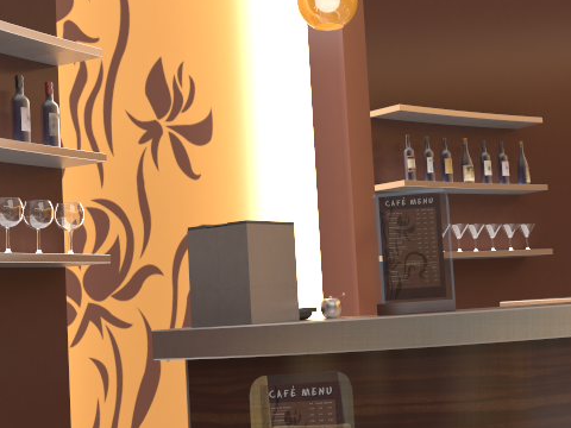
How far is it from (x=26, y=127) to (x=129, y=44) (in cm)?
183

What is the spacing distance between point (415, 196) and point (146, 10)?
3110 mm

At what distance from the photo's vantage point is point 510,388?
3208 mm

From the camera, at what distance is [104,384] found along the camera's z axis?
5.64m

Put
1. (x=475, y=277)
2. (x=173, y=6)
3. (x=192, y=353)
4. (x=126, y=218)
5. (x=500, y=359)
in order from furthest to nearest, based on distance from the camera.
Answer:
(x=475, y=277), (x=173, y=6), (x=126, y=218), (x=192, y=353), (x=500, y=359)

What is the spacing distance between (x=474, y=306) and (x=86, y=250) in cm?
248

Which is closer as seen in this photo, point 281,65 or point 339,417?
point 339,417

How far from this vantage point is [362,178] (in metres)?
6.33

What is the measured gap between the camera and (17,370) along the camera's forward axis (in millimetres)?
4322

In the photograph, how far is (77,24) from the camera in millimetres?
5748

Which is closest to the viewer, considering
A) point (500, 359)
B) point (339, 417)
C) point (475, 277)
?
point (339, 417)

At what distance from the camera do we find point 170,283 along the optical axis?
6036mm

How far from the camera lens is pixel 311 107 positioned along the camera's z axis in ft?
23.2

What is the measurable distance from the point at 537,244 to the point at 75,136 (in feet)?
10.3

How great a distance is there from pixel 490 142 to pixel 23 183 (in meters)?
3.45

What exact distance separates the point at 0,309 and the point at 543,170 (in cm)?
407

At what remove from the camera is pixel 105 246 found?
5736 mm

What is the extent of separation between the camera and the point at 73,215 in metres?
4.41

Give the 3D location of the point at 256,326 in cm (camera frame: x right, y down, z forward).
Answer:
(-9, 35, 333)

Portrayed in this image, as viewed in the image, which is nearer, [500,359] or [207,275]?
[500,359]

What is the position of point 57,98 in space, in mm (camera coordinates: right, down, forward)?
(-970, -499, 4655)

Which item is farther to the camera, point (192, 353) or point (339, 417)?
point (192, 353)

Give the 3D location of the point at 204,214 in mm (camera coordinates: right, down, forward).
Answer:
(-472, 3, 6271)
